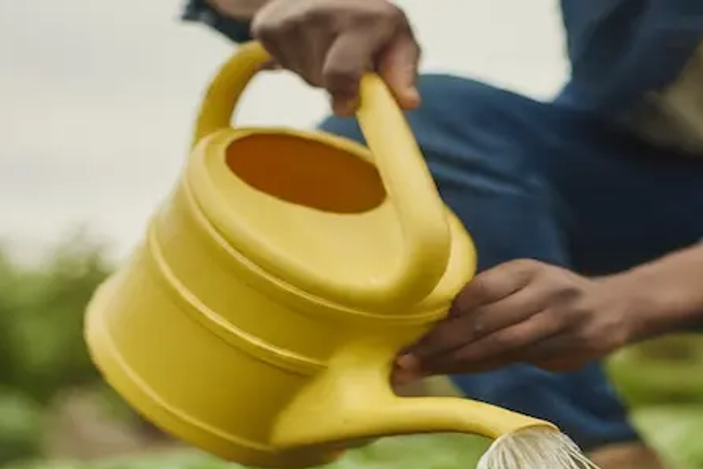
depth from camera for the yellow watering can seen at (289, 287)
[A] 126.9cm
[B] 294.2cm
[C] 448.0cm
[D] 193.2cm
A
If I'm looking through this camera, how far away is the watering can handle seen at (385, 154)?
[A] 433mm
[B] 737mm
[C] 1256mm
C
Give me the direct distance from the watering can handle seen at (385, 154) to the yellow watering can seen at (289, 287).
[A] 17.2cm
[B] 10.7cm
B
